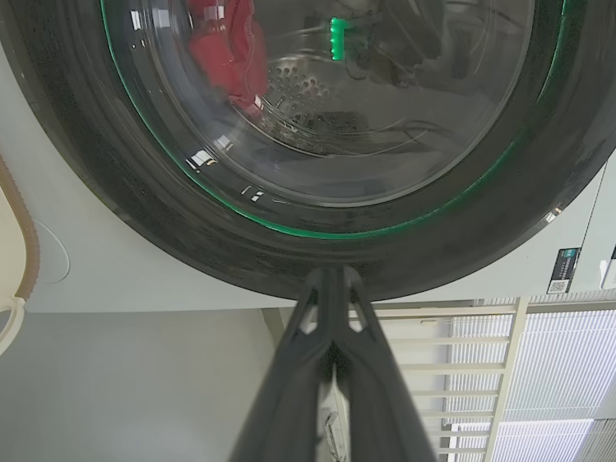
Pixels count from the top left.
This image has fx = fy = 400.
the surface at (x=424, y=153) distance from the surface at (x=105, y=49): 29.8 centimetres
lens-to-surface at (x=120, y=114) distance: 36.7 centimetres
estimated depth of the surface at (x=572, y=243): 37.6 centimetres
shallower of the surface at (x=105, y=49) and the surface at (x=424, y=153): the surface at (x=105, y=49)
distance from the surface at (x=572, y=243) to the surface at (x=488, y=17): 22.8 centimetres
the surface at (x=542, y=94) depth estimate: 31.8 centimetres
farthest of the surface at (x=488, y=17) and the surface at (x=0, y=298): the surface at (x=0, y=298)
